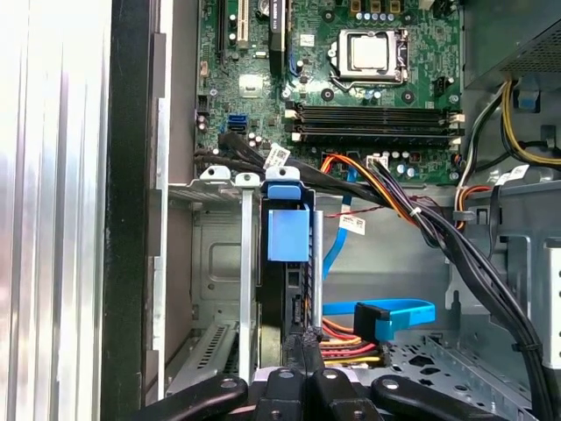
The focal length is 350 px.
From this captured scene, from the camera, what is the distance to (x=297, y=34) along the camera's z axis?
320 millimetres

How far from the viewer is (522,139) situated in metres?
0.33

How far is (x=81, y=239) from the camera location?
0.33m

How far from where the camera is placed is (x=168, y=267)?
0.24 meters

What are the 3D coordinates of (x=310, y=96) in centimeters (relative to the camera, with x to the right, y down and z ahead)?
(2.9, -10.9, 31.8)

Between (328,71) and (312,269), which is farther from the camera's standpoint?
(328,71)

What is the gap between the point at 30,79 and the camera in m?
0.33

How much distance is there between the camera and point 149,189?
0.531 feet

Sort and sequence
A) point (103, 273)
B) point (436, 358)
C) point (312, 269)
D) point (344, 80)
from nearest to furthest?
point (103, 273), point (312, 269), point (436, 358), point (344, 80)

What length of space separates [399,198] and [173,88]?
0.19m

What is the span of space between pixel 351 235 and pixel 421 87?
15.2 centimetres

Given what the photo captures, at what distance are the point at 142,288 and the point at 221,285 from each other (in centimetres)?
17.1

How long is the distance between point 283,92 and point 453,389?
0.27 meters

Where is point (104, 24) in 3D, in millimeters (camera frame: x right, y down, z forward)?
(-171, -187, 337)

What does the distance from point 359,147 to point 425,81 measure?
92 mm

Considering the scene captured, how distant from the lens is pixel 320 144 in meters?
0.31

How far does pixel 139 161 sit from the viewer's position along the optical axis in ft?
0.52

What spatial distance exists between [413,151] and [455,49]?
4.19 inches

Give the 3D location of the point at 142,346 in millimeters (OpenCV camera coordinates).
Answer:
(-63, 60, 158)

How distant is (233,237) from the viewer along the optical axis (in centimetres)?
32.7

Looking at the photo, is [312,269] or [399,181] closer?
[312,269]

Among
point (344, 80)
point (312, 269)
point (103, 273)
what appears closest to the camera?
point (103, 273)

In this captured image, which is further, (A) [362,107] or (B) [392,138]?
(A) [362,107]
